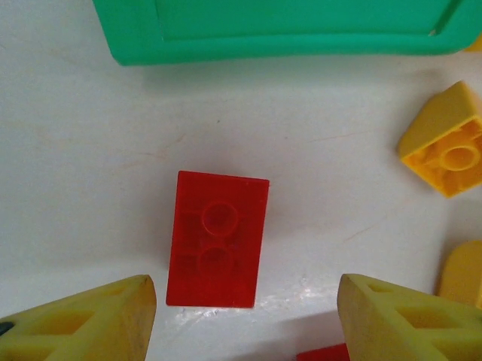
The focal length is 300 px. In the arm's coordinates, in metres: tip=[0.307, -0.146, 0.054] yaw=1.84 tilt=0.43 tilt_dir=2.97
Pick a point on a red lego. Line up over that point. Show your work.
Red lego: at (220, 212)
Spot straight below the gripper: (239, 274)
Error right in the picture ≈ -0.006 m
Error up in the picture ≈ 0.023 m
Picture right, in the arm's axes = (cos(yaw), sin(yaw)) = (cos(1.84), sin(1.84)) = (-0.266, 0.964)
Picture up, in the arm's axes = (-sin(yaw), cos(yaw)) = (-0.964, -0.266)
Move = error right × picture right + error up × picture up = -0.006 × (-0.266, 0.964) + 0.023 × (-0.964, -0.266) = (-0.021, -0.012) m
Goal = tip + move = (0.307, -0.146) + (-0.021, -0.012) = (0.286, -0.158) m
Distance to move = √((-0.021)² + (-0.012)²) = 0.024 m
Lined up already (within 0.02 m)? 0.024 ≥ 0.02, so no
